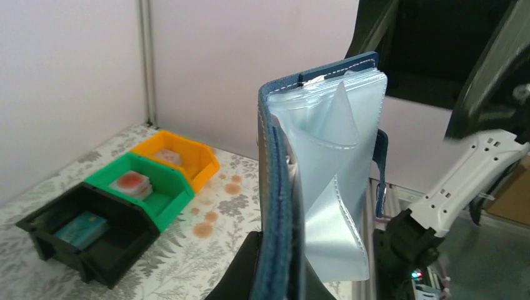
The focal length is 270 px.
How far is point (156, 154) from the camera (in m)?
0.70
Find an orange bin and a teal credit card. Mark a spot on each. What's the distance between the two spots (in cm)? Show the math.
Orange bin: pixel (199, 167), depth ≈ 71.4 cm
Teal credit card: pixel (87, 227), depth ≈ 50.7 cm
Gap in the image plane ≈ 19.2 cm
Depth gap = 71.4 − 50.7 = 20.7 cm
Total distance = √(gap in the image plane² + depth gap²) = √(19.2² + 20.7²) = 28.2 cm
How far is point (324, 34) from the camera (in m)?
0.66
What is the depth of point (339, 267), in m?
0.10
